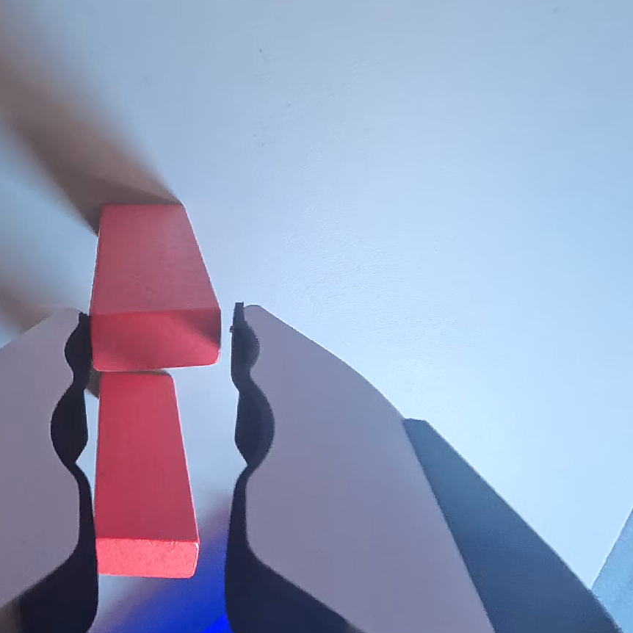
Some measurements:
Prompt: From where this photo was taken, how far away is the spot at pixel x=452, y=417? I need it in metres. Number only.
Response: 0.283

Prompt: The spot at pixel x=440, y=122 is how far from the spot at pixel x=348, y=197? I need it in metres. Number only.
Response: 0.038

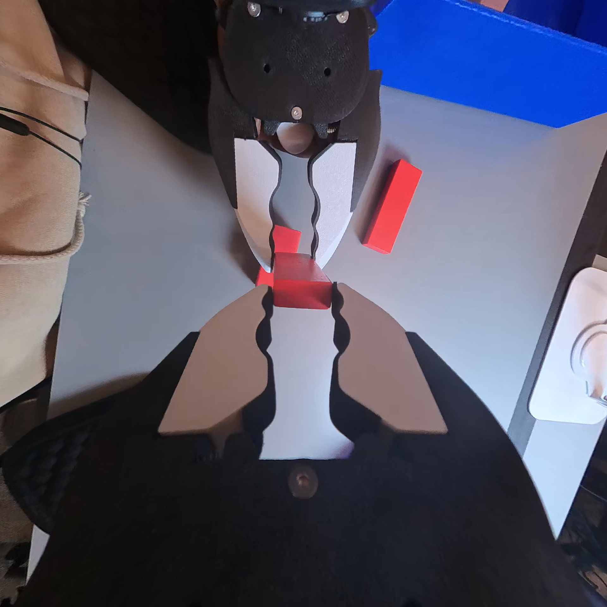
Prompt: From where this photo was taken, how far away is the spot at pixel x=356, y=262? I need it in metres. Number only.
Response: 0.281

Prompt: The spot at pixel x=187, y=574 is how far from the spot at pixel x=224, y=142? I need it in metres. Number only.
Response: 0.173

